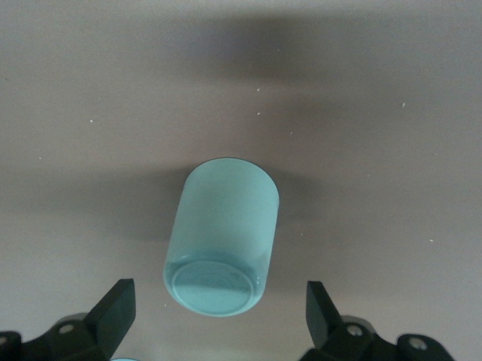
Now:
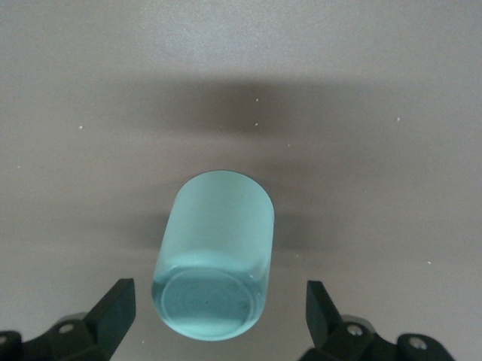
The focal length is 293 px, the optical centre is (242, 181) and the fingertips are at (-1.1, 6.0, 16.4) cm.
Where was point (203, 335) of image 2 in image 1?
[211, 312]
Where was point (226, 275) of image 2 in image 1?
[229, 267]
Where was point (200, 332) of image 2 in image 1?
[208, 310]
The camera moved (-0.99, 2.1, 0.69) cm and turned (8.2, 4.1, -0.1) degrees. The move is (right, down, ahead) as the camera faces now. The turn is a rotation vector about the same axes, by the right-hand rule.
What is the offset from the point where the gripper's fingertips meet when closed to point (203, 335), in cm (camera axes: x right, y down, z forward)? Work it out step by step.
Match in image 1: (211, 312)
Lens distortion: small
Corrected for the turn = (211, 312) rotated by (-8.2, -4.1, 0.1) degrees = (186, 368)
Disparity in y = 368 − 335 = 33 px
Pixels from centre = 368 − 181 = 187 px
Depth = (focal length × move down − pixels from centre × move ahead) / disparity = (293 × 2.1 − 187 × 0.69) / 33 = (615.3 − 129.03) / 33 = 486.27 / 33 = 14.7 cm
Right of the camera = (x − centre x) × depth / focal length = (203 − 242) × 14.7 / 293 = -2.0 cm
Down from the camera = (y − centre y) × depth / focal length = (335 − 181) × 14.7 / 293 = 7.7 cm
Offset = (right, down, depth) − fingertips = (-2.0, 7.7, 14.7) − (-1.1, 6.0, 16.4) = (-0.9, 1.7, -1.7) cm
Is that point where the fingertips would close? maybe
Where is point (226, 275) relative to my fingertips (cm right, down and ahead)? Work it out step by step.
Match in image 1: (229, 267)
Lens distortion: small
Corrected for the turn = (229, 267) rotated by (-8.2, -4.1, 0.1) degrees = (206, 316)
Disparity in y = 316 − 275 = 41 px
Pixels from centre = 316 − 181 = 135 px
Depth = (focal length × move down − pixels from centre × move ahead) / disparity = (293 × 2.1 − 135 × 0.69) / 41 = (615.3 − 93.15) / 41 = 522.15 / 41 = 12.7 cm
Right of the camera = (x − centre x) × depth / focal length = (226 − 242) × 12.7 / 293 = -0.7 cm
Down from the camera = (y − centre y) × depth / focal length = (275 − 181) × 12.7 / 293 = 4.1 cm
Offset = (right, down, depth) − fingertips = (-0.7, 4.1, 12.7) − (-1.1, 6.0, 16.4) = (0.4, -1.9, -3.7) cm
Is that point where the fingertips would close? no
